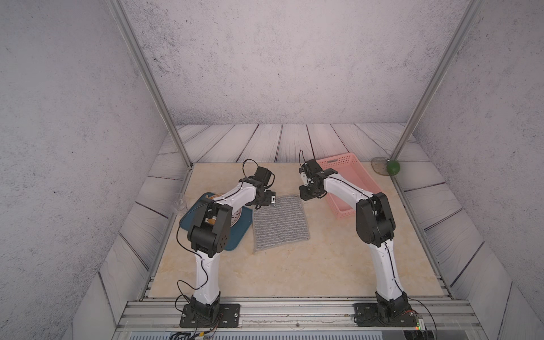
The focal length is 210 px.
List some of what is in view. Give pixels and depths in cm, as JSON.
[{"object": "grey round coaster", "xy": [380, 165], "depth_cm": 122.9}, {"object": "green ball", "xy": [393, 167], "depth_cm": 116.4}, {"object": "aluminium base rail", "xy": [448, 316], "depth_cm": 75.1}]
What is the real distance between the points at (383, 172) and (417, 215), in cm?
27.7
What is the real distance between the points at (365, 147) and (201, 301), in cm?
105.7
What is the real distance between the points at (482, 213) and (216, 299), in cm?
91.3
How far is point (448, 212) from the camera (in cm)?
86.5
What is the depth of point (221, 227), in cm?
53.8
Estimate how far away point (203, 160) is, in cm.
126.9
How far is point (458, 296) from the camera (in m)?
0.819
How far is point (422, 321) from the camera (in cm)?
72.2
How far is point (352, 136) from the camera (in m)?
1.143
